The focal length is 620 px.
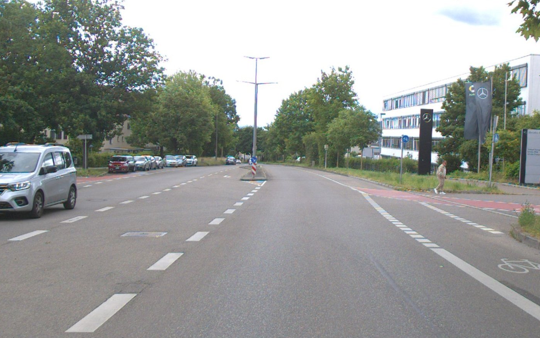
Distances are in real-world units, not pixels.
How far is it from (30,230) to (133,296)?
277 inches

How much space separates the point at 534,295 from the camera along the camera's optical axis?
6917mm

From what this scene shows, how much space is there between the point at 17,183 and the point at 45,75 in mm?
42745

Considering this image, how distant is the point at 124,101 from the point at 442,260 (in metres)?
51.3

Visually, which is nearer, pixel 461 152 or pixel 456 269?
pixel 456 269

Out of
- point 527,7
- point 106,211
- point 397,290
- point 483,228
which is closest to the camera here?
point 397,290

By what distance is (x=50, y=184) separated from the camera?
54.4 feet

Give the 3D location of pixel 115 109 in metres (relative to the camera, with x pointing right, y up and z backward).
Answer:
(-13.67, 4.99, -55.84)

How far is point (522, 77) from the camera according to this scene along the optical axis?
6241 centimetres

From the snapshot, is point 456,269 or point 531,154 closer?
point 456,269

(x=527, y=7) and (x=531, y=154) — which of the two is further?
(x=531, y=154)

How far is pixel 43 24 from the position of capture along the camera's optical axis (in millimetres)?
54301

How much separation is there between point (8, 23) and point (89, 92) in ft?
34.4

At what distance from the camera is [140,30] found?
2352 inches

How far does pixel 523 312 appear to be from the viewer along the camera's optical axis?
6.14m

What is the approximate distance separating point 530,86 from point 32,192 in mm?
55897

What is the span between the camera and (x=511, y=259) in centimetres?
943

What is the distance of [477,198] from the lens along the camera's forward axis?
24.9 m

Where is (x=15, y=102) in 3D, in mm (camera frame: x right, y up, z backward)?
(-19020, 4781, -47762)

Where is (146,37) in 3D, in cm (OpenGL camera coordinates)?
(-1133, 1154, -5771)

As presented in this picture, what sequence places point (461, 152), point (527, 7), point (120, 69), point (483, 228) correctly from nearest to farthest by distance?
point (527, 7)
point (483, 228)
point (461, 152)
point (120, 69)

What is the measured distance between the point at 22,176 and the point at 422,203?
13472 mm

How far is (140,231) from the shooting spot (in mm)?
13198
